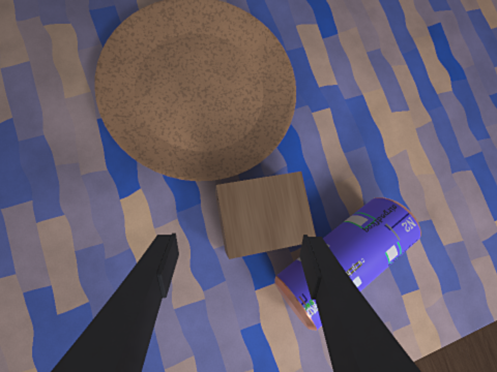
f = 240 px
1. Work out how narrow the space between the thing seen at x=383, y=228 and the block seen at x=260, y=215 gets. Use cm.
1.0
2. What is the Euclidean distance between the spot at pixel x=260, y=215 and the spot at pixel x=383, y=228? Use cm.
10.8
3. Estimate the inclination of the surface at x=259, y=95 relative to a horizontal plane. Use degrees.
2
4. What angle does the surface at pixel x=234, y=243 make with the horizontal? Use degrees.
0
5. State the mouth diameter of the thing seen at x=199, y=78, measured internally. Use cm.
19.7
